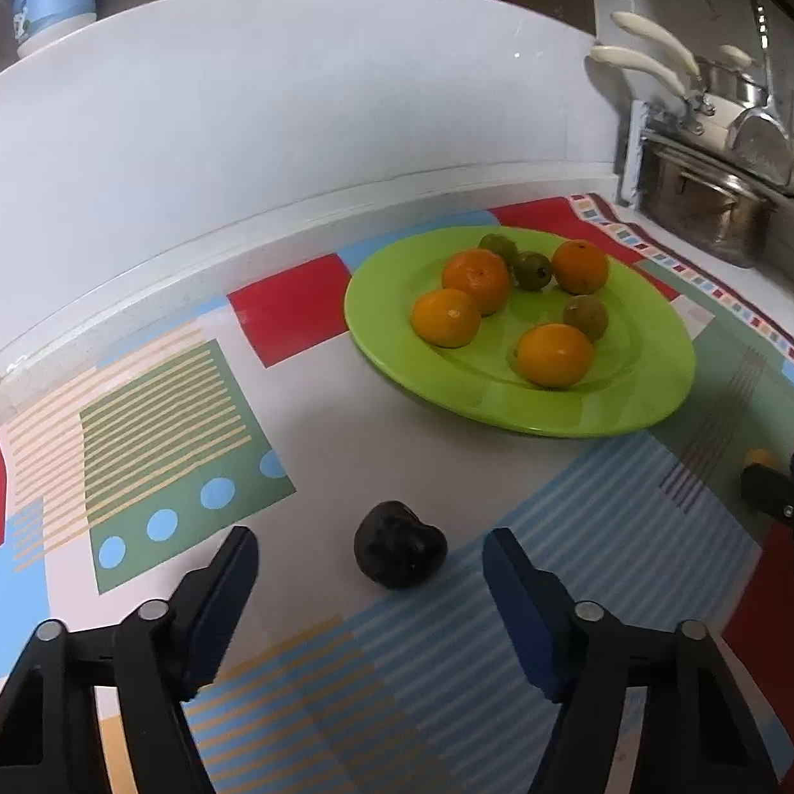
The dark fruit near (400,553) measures 0.029 m across.
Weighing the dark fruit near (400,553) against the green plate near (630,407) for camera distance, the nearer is the dark fruit.
